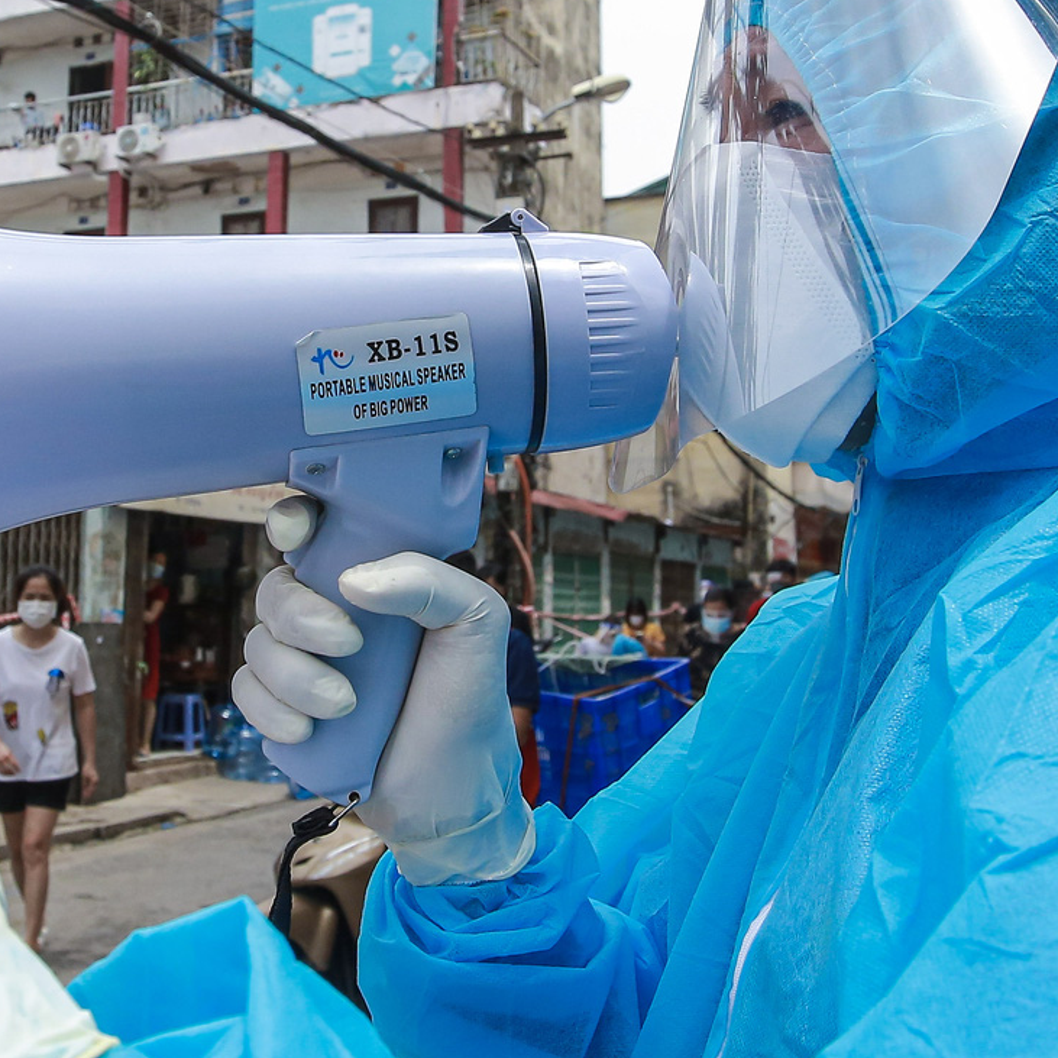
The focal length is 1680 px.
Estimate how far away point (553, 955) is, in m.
0.834
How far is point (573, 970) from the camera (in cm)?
81.6
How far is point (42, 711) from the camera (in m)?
3.666
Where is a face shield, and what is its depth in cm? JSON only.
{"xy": [856, 130], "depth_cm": 68.0}
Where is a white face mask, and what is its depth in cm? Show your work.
Location: (775, 301)
Opposite edges: (754, 145), (792, 458)
Apparent size = √((792 − 754)² + (458 − 145)²) = 315 px
True size ≈ 13.6 cm
Depth = focal length × true size / apparent size = 1680 × 13.6 / 315 = 72.5 cm
